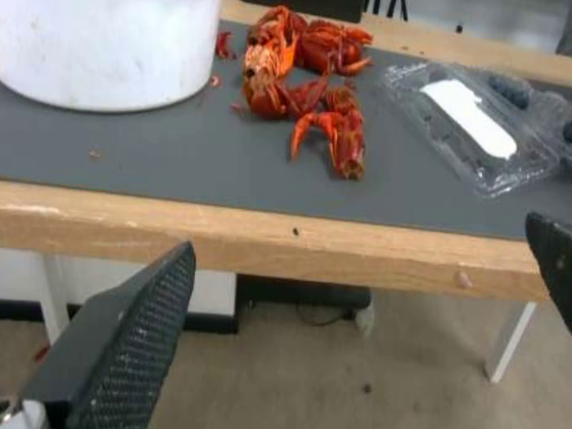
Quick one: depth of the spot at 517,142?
roughly 36.0 centimeters
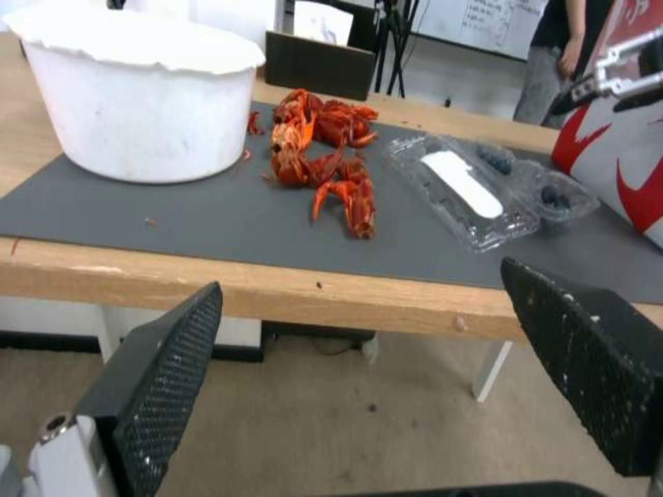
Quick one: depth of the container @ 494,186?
roughly 40.6 centimeters
